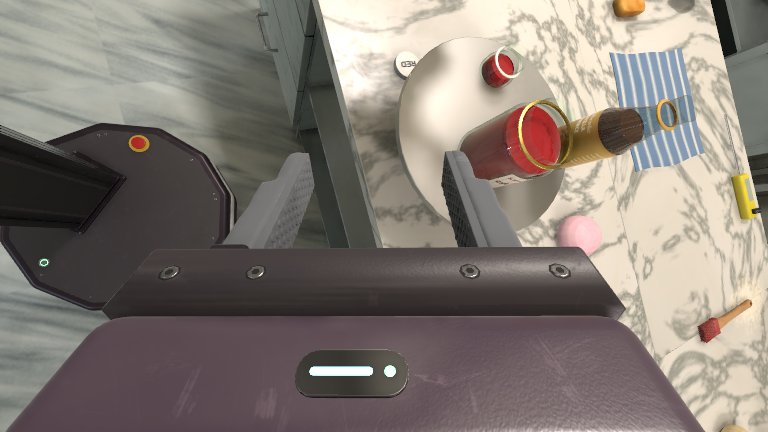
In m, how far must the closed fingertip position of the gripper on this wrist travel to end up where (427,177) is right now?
0.223

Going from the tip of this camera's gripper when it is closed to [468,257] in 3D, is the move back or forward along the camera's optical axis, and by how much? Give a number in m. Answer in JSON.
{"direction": "back", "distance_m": 0.086}

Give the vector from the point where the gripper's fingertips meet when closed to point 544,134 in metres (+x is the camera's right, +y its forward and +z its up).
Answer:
(0.174, 0.165, 0.062)

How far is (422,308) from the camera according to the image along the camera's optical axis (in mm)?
64

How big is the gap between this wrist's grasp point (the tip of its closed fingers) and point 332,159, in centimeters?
68.9

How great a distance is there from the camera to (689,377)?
2.135 feet

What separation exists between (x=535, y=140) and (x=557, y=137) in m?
0.031

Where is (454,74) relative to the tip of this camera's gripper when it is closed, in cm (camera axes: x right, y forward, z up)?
(9.5, 23.7, 15.9)

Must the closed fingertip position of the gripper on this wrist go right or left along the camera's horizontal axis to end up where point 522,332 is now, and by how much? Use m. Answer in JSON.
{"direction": "right", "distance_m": 0.030}

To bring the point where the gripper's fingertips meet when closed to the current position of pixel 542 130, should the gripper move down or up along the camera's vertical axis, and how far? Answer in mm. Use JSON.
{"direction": "up", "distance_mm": 66}

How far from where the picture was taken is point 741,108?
5.202 feet

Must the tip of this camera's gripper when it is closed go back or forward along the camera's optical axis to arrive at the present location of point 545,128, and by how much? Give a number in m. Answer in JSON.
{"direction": "forward", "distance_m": 0.166}

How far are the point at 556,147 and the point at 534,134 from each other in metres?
0.032

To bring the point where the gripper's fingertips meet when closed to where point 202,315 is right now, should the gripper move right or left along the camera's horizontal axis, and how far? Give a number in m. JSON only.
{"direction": "left", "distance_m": 0.035}

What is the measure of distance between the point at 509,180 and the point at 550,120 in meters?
0.076

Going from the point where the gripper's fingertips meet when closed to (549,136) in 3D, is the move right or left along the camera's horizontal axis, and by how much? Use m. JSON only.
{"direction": "right", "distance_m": 0.181}

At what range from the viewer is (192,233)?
890 mm

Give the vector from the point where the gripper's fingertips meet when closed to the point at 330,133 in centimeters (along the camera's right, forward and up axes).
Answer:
(-14.0, 66.6, 19.7)

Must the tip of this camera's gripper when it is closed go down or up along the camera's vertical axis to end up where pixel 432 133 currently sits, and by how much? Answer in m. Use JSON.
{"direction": "up", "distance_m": 0.078}

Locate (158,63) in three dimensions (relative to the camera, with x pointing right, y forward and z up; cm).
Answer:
(-81.7, 111.5, 55.3)
